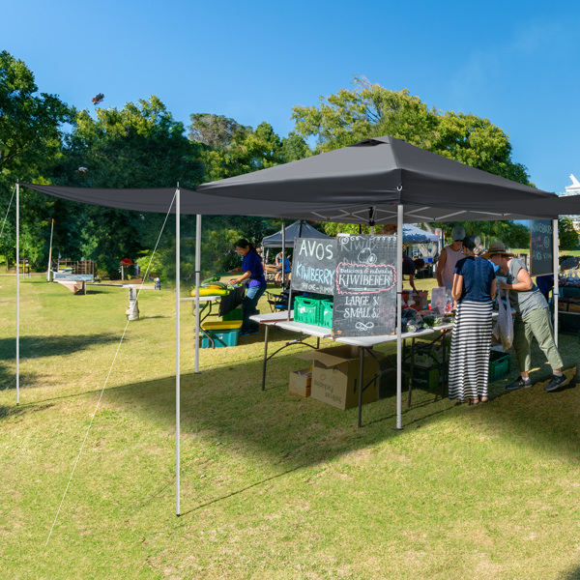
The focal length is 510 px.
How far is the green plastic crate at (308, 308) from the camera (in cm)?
555.9
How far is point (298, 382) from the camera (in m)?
5.715
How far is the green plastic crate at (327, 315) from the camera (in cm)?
531.6
